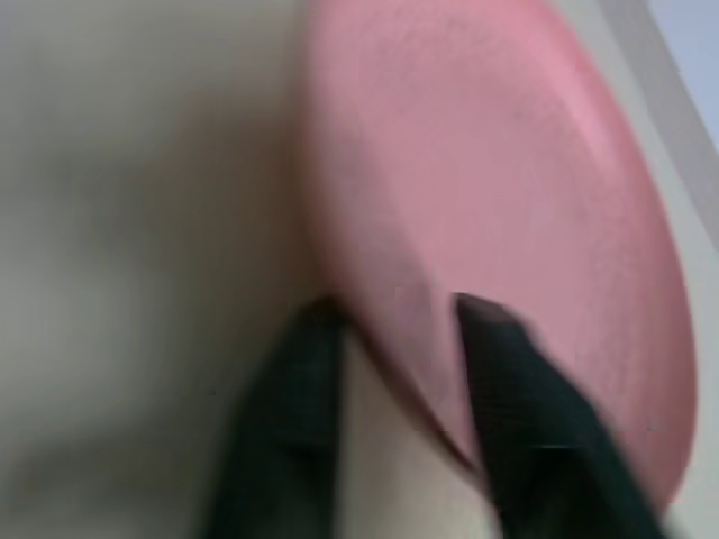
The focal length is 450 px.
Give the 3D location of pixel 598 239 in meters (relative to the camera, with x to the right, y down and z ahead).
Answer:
(0.105, -0.014, 0.194)

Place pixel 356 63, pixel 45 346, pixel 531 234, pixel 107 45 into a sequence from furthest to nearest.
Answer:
pixel 531 234, pixel 356 63, pixel 107 45, pixel 45 346

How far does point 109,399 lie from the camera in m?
0.082

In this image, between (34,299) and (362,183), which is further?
(362,183)

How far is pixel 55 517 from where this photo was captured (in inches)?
2.92

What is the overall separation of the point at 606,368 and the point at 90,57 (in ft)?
0.647

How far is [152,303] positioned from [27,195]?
0.030 metres

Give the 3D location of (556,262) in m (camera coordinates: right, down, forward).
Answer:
(0.077, -0.004, 0.174)

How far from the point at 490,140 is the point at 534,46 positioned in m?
0.058

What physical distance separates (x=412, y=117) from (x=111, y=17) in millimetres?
84

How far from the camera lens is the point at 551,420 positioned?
0.063 meters

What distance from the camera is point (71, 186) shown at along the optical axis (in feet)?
0.288

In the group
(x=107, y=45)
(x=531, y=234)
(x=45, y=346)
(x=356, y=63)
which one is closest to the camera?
(x=45, y=346)

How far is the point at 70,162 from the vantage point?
8.9 cm

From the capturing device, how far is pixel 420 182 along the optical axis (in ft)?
0.444

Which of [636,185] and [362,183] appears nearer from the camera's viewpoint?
[362,183]

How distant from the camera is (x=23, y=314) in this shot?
0.078 metres

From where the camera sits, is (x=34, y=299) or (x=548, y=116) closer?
(x=34, y=299)

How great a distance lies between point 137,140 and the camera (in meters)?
0.098

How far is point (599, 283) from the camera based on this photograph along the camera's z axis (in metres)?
0.188

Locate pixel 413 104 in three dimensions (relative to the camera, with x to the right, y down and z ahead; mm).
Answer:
(17, -53, 141)

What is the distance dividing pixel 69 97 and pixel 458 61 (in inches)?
4.93

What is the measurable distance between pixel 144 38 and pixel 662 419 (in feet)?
0.725
